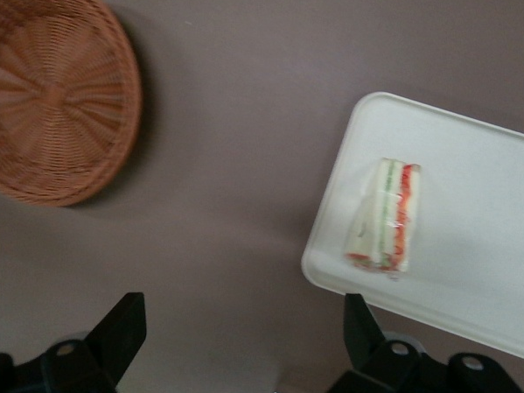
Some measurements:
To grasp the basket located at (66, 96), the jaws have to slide left.
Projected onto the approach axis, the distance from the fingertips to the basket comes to 33.0 centimetres.
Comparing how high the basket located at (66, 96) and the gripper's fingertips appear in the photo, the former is higher.
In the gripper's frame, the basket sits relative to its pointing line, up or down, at 12.8 centimetres up.
